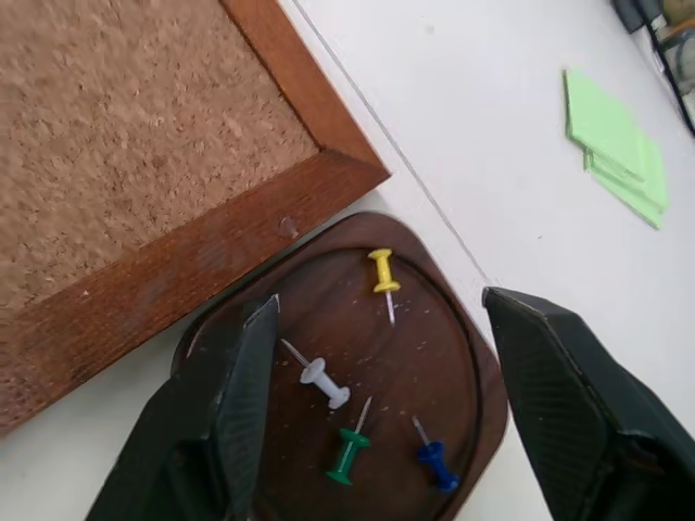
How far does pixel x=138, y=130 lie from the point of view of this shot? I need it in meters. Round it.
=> It's 0.11 meters away.
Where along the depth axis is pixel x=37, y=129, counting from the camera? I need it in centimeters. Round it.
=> Estimated at 10 centimeters.
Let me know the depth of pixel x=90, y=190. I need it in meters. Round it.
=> Estimated at 0.10 meters.
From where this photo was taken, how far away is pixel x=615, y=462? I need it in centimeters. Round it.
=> The camera is 6 centimeters from pixel x=615, y=462.
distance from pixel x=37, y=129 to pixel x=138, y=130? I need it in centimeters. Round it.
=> 2 centimeters
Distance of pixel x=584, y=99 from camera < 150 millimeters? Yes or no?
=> no
